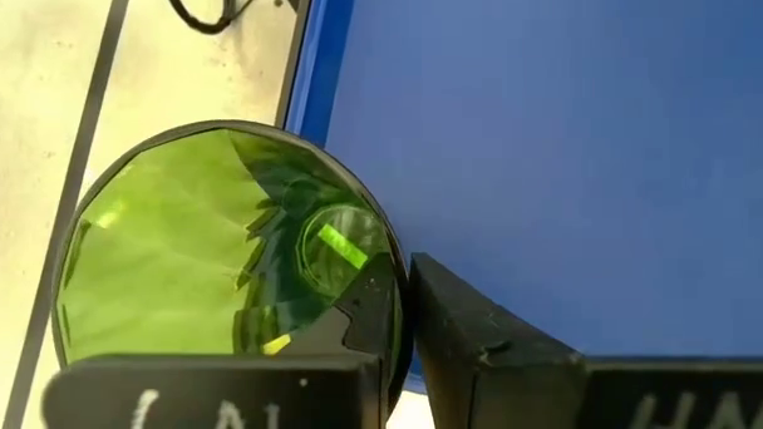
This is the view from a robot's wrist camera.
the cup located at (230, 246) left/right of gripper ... Left
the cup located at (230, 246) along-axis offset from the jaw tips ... 24 millimetres
